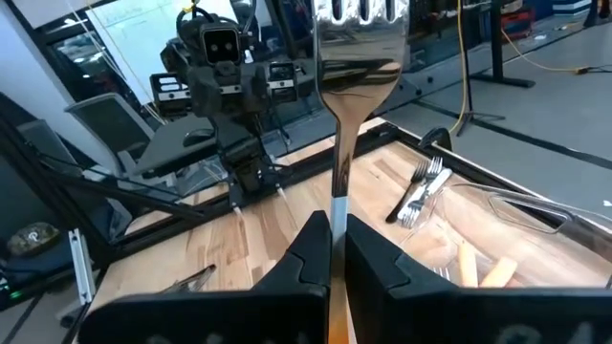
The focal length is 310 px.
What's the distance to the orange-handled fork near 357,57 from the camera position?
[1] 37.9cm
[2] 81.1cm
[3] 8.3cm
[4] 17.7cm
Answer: [3] 8.3cm
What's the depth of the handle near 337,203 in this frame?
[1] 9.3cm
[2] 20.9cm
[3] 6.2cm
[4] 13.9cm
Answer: [1] 9.3cm
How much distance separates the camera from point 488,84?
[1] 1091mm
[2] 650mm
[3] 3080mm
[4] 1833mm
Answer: [3] 3080mm
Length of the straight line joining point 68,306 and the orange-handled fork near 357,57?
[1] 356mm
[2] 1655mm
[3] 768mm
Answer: [3] 768mm
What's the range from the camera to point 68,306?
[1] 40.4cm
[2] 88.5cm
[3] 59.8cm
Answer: [3] 59.8cm
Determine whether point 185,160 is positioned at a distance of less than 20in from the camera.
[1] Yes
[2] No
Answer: [2] No
